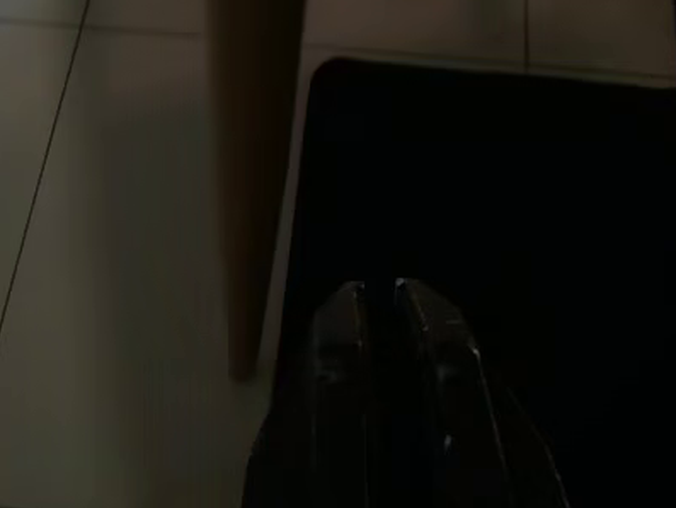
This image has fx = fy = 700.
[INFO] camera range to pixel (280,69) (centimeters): 35.0
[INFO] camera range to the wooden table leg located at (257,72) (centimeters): 34.6
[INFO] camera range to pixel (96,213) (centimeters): 84.2
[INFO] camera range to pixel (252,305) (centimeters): 58.9
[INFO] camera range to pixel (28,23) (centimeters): 91.7
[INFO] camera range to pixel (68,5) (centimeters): 92.1
